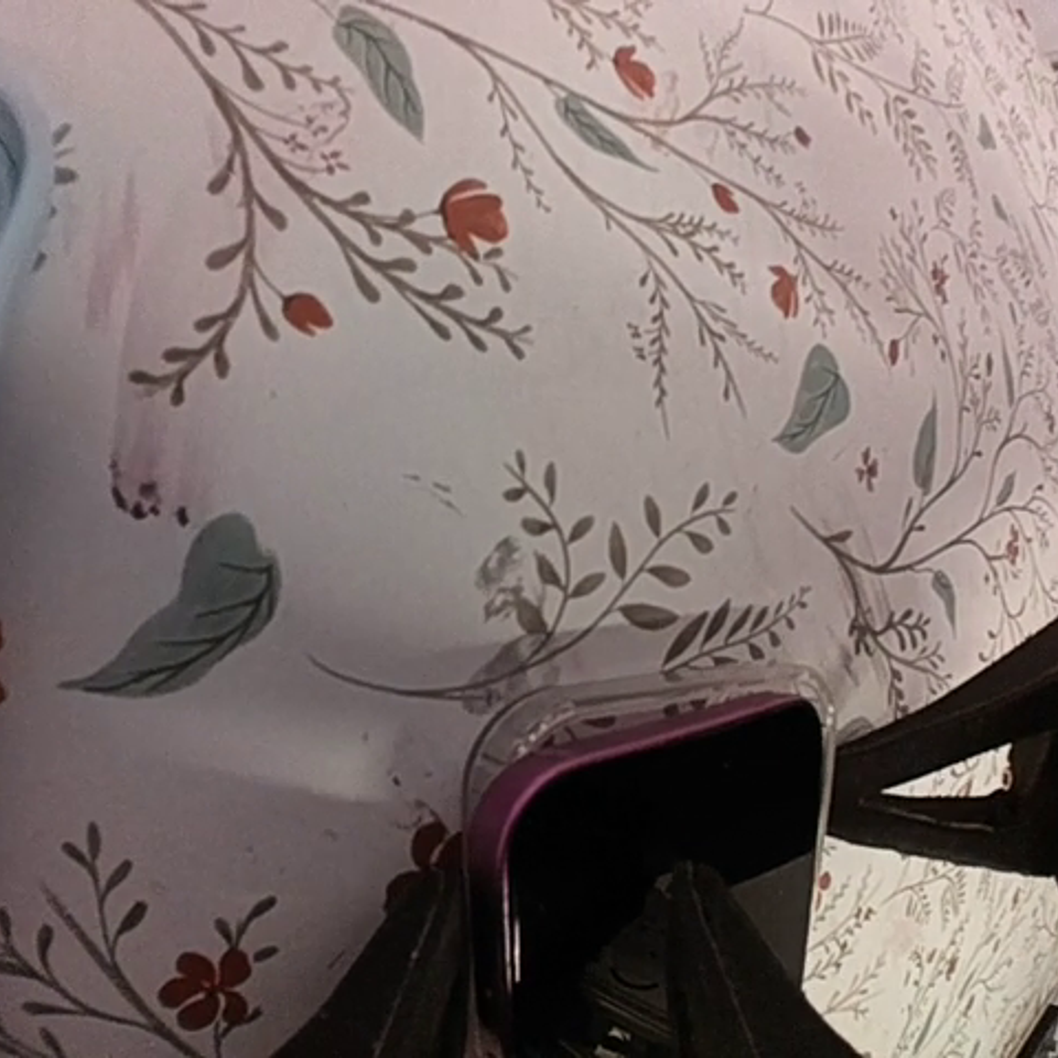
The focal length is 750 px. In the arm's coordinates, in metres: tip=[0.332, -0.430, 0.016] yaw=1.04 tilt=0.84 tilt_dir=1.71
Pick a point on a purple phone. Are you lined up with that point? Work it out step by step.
Purple phone: pixel (578, 832)
Going straight down, the gripper lands at: (567, 898)
Gap right in the picture ≈ -0.002 m
Gap up in the picture ≈ 0.012 m
Picture right, in the arm's axes = (cos(yaw), sin(yaw)) = (cos(1.04), sin(1.04)) = (0.506, 0.862)
Picture up, in the arm's axes = (-sin(yaw), cos(yaw)) = (-0.862, 0.506)
Move = gap right · picture right + gap up · picture up = -0.002 · (0.506, 0.862) + 0.012 · (-0.862, 0.506) = (-0.011, 0.004) m
New position = tip + move = (0.332, -0.430) + (-0.011, 0.004) = (0.321, -0.426) m
Distance to move = √((-0.011)² + 0.004²) = 0.012 m
Lined up (within 0.02 m)? 0.012 < 0.02, so yes
